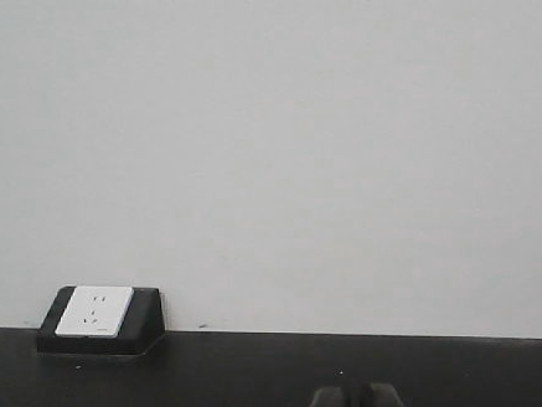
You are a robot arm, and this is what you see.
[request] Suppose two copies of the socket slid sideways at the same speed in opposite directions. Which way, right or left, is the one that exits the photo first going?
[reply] left
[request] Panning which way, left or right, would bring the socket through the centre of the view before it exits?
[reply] left
